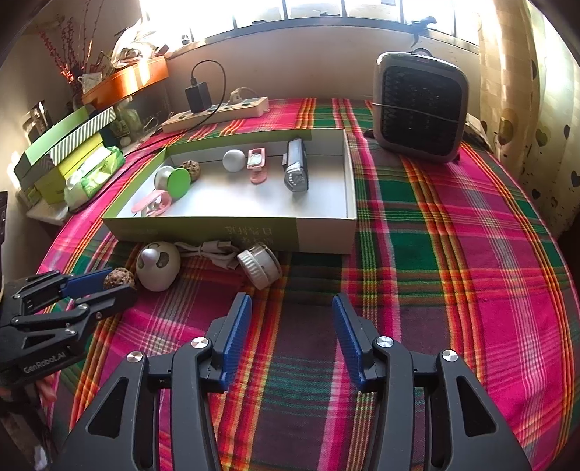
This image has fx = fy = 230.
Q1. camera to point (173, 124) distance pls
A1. 42.9cm.

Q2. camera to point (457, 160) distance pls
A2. 24.3cm.

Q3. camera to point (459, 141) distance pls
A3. 19.5cm.

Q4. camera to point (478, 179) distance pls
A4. 21.3cm.

